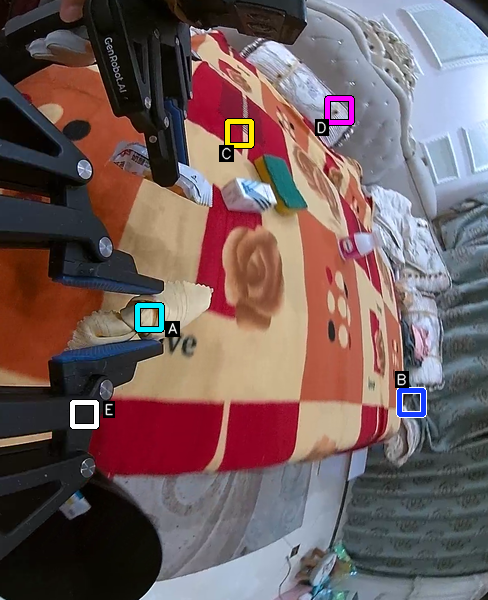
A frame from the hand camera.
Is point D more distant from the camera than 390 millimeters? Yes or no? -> yes
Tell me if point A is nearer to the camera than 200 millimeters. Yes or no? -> yes
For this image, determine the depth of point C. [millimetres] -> The camera is 365 millimeters from point C.
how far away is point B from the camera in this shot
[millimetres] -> Roughly 1212 millimeters from the viewpoint.
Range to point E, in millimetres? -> Around 59 millimeters.
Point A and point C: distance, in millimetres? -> Best guess: 382 millimeters.
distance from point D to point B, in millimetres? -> The distance is about 1618 millimeters.
